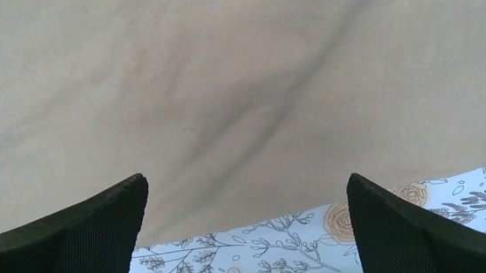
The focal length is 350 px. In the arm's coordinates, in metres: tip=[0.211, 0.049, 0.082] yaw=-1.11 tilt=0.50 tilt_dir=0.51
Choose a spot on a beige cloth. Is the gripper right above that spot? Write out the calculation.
Beige cloth: pixel (247, 63)
Where the gripper would land: (250, 125)
Error right in the image ≈ -0.001 m
Error up in the image ≈ 0.038 m
Image right, in the arm's axes = (cos(yaw), sin(yaw)) = (cos(-1.11), sin(-1.11)) = (0.445, -0.896)
Image up, in the arm's axes = (-sin(yaw), cos(yaw)) = (0.896, 0.445)
Move = error right · image right + error up · image up = -0.001 · (0.445, -0.896) + 0.038 · (0.896, 0.445) = (0.034, 0.018) m
Goal = tip + move = (0.211, 0.049) + (0.034, 0.018) = (0.245, 0.067) m
Distance to move = √(0.034² + 0.018²) = 0.038 m
Lined up (within 0.02 m)? 0.038 ≥ 0.02, so no
